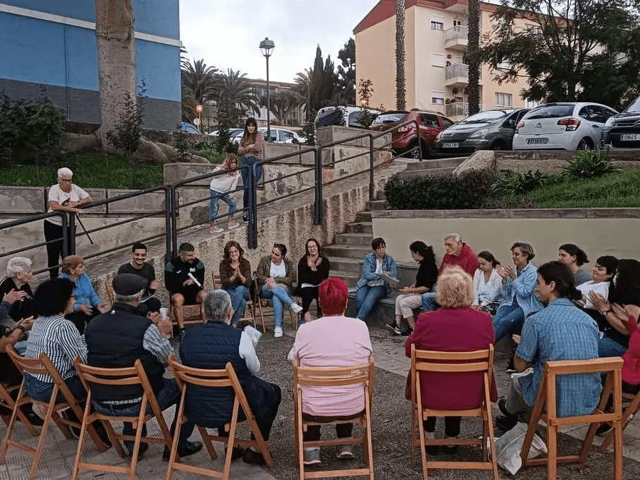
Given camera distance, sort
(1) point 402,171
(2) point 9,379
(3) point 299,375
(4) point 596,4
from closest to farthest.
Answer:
1. (3) point 299,375
2. (2) point 9,379
3. (1) point 402,171
4. (4) point 596,4

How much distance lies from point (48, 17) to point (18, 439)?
12296 millimetres

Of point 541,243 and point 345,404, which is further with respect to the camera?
point 541,243

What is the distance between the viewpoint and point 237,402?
137 inches

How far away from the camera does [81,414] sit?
3.92 metres

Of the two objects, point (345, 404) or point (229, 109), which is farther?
point (229, 109)

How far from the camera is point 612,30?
63.0 ft

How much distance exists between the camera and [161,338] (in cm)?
388

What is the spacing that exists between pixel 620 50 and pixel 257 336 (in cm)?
1982

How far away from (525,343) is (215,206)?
6.37m

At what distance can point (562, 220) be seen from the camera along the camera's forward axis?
7075mm

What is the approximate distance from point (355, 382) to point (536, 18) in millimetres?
20273

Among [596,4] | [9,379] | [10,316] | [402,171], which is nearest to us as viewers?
[9,379]

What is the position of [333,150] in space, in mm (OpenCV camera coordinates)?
(272, -1766, 11787)

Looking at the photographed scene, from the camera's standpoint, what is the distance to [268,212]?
9824 millimetres

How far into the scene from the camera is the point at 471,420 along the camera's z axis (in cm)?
445

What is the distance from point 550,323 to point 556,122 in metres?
9.44

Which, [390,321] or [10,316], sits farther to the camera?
[390,321]

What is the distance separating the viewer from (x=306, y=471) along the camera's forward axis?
3.70m

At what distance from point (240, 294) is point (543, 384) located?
4562mm

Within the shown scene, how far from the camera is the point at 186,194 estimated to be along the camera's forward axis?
986cm

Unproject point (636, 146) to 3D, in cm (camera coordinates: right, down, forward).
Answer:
(561, -166, 1067)

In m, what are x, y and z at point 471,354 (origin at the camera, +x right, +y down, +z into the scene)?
(0.88, 0.67, 3.50)
